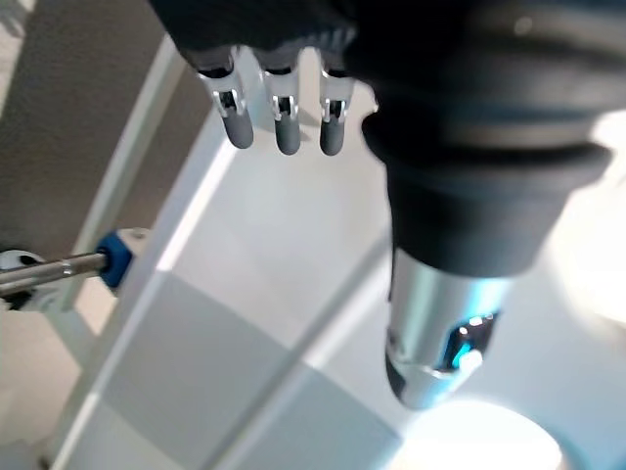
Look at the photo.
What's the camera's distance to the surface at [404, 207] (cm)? 6.4
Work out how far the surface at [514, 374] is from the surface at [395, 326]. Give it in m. 0.099
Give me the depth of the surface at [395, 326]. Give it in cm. 8.3
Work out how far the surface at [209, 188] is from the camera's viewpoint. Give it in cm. 20.7
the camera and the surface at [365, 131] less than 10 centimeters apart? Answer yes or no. Yes.
